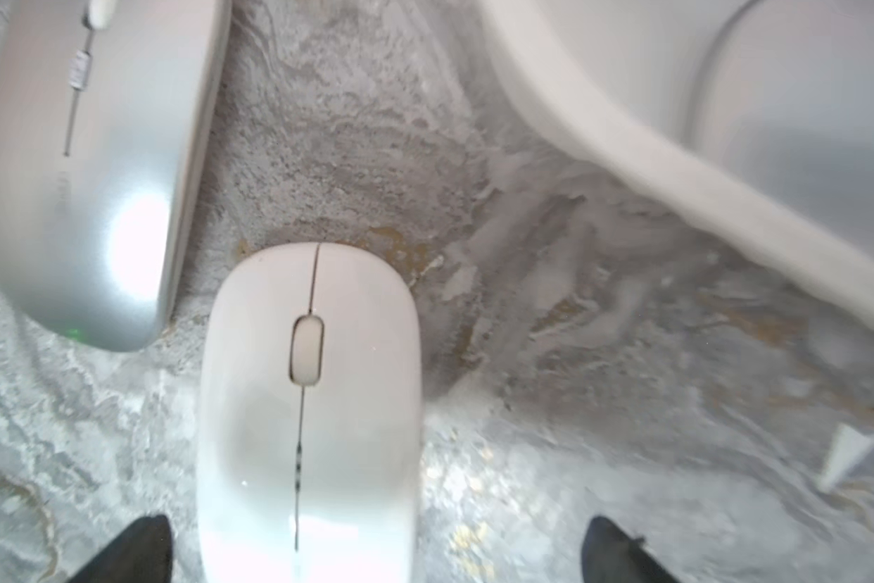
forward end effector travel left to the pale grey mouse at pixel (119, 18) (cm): 6.2
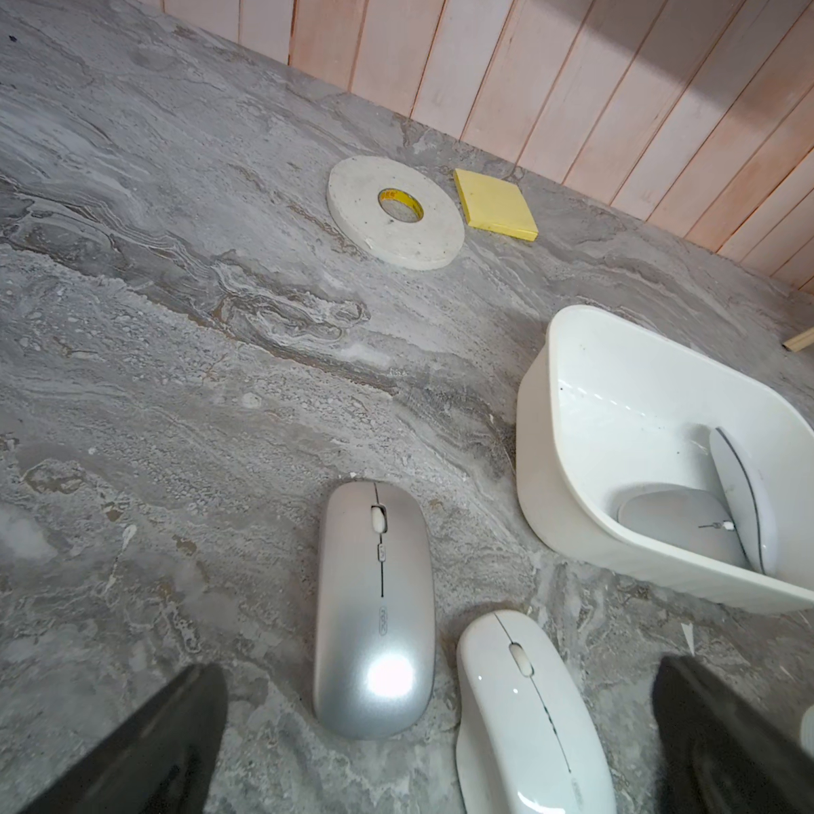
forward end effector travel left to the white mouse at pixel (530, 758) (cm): 4.5
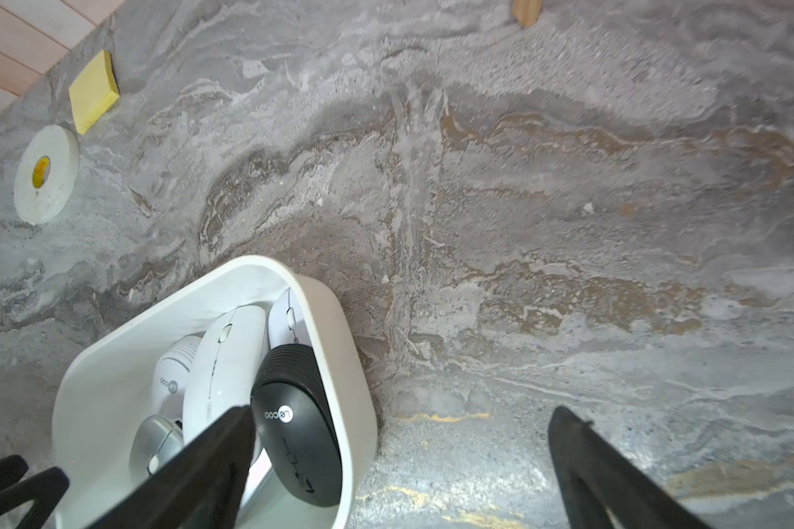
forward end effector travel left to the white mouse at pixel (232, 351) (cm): 10.8
